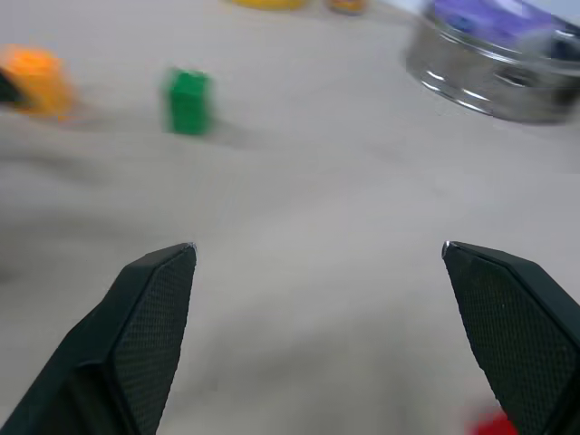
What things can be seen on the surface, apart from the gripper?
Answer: Green block, orange object, metal container with something purple, yellow items, red object
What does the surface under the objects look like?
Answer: Plain, light grey surface
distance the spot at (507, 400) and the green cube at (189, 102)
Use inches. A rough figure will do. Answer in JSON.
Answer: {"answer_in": 10}
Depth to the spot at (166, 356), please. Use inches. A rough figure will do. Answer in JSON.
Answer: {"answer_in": 3}
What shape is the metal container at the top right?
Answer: Round, like a short cylinder
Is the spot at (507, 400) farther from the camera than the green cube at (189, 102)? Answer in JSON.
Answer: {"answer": false}
